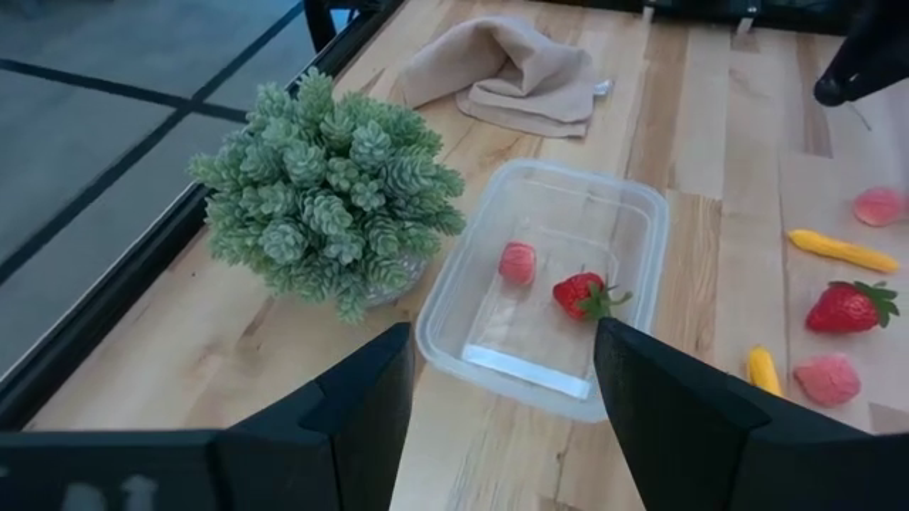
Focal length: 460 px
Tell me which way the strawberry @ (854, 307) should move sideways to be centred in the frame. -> left
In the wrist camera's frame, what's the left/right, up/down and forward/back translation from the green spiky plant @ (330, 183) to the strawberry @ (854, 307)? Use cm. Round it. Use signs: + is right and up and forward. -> 31, -7, 4
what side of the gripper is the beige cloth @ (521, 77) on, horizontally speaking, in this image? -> right
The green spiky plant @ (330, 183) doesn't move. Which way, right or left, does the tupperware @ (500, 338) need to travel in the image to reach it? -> left
